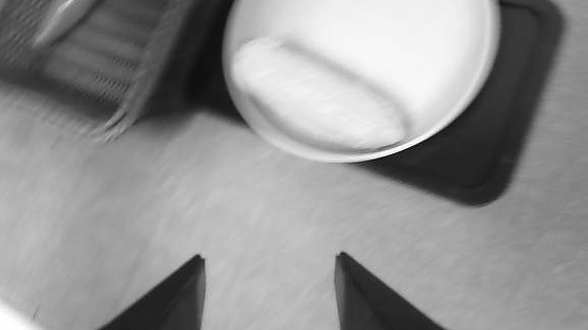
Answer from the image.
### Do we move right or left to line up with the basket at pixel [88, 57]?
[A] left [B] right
A

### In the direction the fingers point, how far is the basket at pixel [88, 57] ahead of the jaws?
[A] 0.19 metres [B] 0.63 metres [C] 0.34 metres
C

